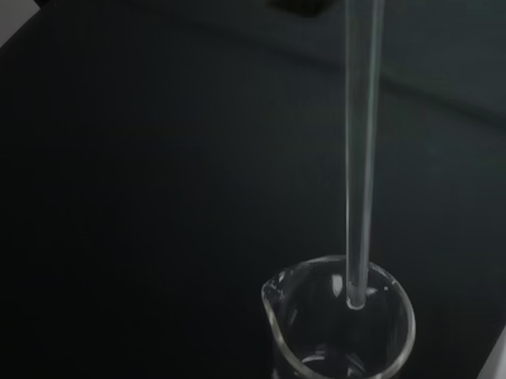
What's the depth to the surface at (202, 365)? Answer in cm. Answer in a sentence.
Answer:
Judging by eye, the surface at (202, 365) is 45.9 cm from the camera.
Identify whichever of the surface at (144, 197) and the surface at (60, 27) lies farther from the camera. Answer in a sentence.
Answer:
From the camera's viewpoint, the farther of the surface at (144, 197) and the surface at (60, 27) is the surface at (60, 27).
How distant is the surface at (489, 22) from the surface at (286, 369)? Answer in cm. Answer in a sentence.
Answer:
The actual distance between the surface at (286, 369) and the surface at (489, 22) is close to 40.7 cm.
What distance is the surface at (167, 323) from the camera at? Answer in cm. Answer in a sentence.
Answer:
The camera sees the surface at (167, 323) at a depth of 47.6 cm.
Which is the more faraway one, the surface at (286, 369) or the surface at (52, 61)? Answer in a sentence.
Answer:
Between the surface at (286, 369) and the surface at (52, 61), the more distant from the lens is the surface at (52, 61).
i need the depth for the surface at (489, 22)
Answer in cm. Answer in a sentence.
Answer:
The surface at (489, 22) sits 65.1 cm from the camera.
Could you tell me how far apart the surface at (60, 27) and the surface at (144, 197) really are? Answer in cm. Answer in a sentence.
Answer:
The distance of the surface at (60, 27) from the surface at (144, 197) is about 19.7 cm.
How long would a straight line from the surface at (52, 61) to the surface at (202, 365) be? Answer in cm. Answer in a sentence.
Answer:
The distance from the surface at (52, 61) to the surface at (202, 365) is 29.0 cm.
